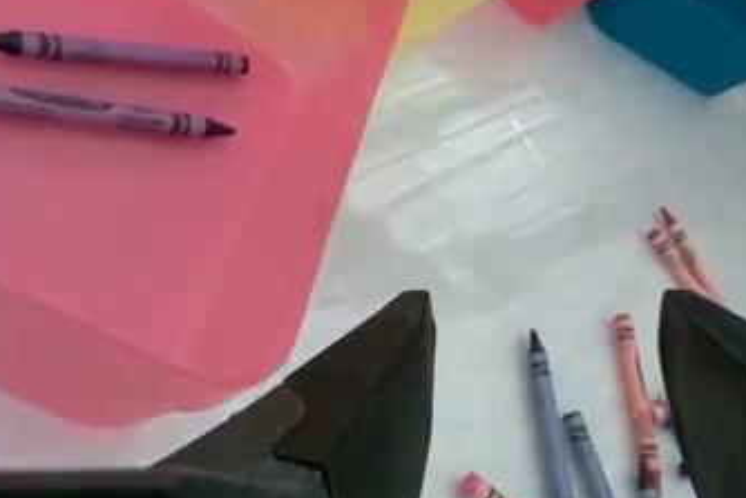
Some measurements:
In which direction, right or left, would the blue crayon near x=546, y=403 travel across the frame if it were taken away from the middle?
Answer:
right
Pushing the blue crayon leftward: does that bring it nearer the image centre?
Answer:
yes
